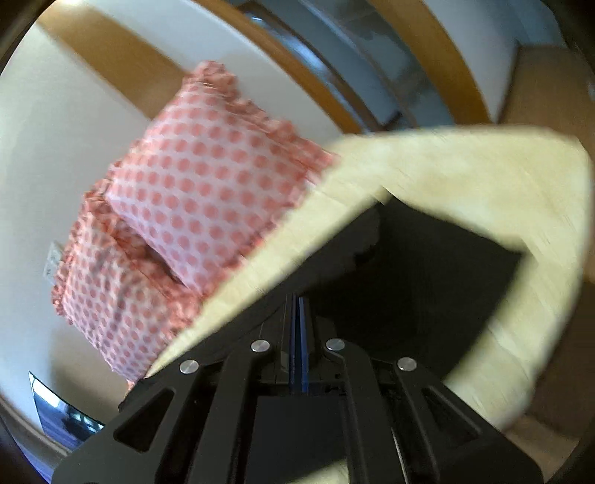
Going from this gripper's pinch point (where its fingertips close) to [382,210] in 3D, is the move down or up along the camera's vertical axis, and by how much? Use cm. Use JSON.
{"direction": "up", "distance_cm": 7.2}

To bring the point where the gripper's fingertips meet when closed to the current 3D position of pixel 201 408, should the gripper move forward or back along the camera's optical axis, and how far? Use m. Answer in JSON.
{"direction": "back", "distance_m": 0.074}

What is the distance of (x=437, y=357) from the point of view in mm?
113

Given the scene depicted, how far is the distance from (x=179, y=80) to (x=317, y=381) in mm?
702

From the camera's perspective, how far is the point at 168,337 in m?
0.483

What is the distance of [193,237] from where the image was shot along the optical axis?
43.4 centimetres

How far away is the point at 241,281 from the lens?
404 mm

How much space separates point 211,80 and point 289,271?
1.678 feet

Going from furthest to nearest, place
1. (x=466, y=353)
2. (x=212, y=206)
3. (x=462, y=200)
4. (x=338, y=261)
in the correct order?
(x=212, y=206)
(x=338, y=261)
(x=462, y=200)
(x=466, y=353)

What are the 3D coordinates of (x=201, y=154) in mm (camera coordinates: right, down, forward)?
(-189, -174, 405)

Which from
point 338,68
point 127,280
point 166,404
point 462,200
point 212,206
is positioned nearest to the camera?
point 166,404

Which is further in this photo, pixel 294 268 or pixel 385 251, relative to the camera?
pixel 294 268

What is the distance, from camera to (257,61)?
510 mm

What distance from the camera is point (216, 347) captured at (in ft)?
1.001

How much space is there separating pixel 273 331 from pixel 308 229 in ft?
0.855

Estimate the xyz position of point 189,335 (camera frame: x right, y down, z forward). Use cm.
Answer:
(-23.1, 20.0, 42.6)

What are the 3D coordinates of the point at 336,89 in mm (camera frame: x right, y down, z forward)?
(383, -1489, 1855)

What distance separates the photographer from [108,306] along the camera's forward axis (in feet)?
1.501

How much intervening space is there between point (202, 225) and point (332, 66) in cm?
210.8

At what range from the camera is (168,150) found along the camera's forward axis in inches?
15.67

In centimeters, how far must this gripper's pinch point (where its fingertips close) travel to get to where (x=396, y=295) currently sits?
8.8

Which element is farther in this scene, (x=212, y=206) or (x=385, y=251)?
(x=212, y=206)

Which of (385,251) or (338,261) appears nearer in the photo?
(385,251)

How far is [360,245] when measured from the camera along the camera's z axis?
23.6 cm

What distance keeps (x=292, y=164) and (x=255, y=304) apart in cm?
29.5

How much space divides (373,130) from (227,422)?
2.488 m

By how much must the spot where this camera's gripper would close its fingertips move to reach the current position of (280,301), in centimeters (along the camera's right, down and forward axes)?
(-2.2, 3.6, 14.7)
